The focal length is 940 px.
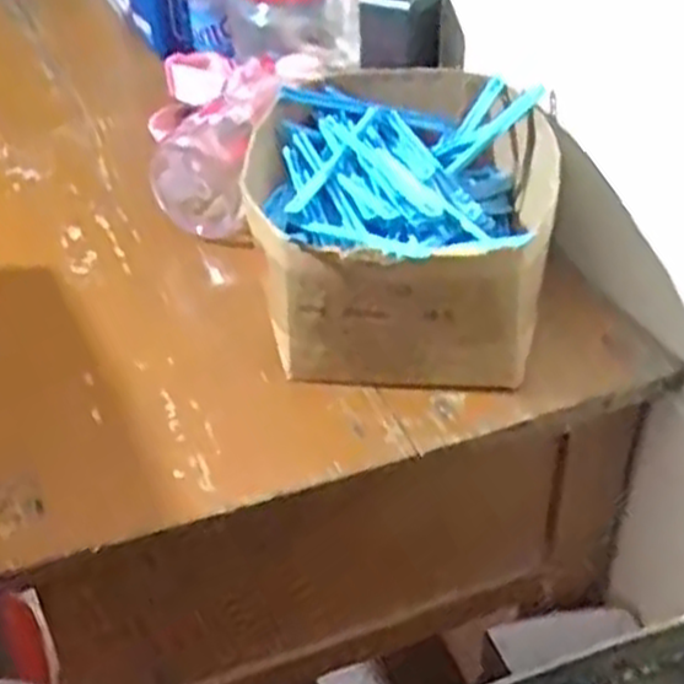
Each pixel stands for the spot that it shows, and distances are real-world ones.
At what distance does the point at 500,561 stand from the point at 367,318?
222 millimetres

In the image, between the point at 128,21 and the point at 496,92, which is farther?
the point at 128,21

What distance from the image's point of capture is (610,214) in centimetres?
61.0

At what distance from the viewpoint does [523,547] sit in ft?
2.119

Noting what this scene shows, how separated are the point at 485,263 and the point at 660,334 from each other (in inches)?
5.82

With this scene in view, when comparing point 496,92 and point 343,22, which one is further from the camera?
point 343,22

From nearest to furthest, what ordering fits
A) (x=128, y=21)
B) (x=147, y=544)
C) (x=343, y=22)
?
(x=147, y=544) < (x=343, y=22) < (x=128, y=21)

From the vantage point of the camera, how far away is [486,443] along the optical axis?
553 mm

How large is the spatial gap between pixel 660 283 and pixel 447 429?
0.548 ft

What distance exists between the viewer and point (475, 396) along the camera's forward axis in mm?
561

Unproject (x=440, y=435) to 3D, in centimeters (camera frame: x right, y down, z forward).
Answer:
(5.6, 5.4, 54.3)

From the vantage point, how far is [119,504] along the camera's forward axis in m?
0.516

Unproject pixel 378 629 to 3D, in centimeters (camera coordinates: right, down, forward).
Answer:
(2.5, 19.9, 65.1)

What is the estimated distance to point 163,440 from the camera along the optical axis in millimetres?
552

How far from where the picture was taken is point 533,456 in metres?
0.582

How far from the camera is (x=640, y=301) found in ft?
1.976

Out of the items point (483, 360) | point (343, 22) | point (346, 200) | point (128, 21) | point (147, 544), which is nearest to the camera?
point (147, 544)

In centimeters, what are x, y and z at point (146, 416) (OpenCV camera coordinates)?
(-11.6, 4.5, 55.5)

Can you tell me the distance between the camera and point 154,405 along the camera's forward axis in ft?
1.829

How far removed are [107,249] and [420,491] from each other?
305 millimetres

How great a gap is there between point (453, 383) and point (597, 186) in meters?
0.166

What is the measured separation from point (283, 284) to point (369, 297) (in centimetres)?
7.5

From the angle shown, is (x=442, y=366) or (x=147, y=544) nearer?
(x=147, y=544)
